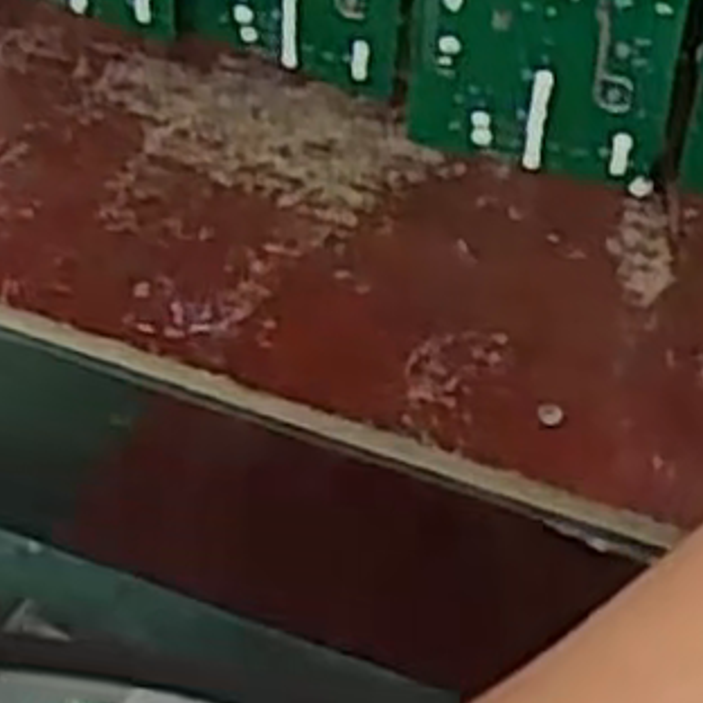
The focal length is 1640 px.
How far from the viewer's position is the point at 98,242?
29.03 inches

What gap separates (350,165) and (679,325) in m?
0.175

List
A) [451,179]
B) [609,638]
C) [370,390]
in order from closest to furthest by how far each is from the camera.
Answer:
[609,638] < [370,390] < [451,179]

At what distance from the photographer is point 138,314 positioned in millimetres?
714

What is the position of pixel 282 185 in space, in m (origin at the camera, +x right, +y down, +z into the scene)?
(-0.032, -0.078, 0.774)

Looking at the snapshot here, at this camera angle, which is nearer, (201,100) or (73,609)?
(73,609)

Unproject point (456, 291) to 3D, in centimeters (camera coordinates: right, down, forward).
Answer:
(4.7, -2.7, 73.3)

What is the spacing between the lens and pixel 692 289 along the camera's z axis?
2.416 feet

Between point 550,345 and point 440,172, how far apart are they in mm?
114

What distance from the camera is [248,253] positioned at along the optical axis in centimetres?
74.0

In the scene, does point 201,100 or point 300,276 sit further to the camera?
point 201,100

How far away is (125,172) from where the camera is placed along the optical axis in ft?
2.525

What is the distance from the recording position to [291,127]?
0.802 m

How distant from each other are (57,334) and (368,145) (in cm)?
18.2

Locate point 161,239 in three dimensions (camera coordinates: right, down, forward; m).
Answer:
(-0.086, -0.051, 0.742)

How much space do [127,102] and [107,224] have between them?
0.281 ft

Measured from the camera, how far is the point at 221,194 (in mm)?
768

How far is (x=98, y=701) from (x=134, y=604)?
126 millimetres

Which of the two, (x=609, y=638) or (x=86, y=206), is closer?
(x=609, y=638)

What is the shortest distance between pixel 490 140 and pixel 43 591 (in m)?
0.292

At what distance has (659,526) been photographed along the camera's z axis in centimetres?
65.6

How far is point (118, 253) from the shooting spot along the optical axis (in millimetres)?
734

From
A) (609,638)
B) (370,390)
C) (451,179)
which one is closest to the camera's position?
(609,638)
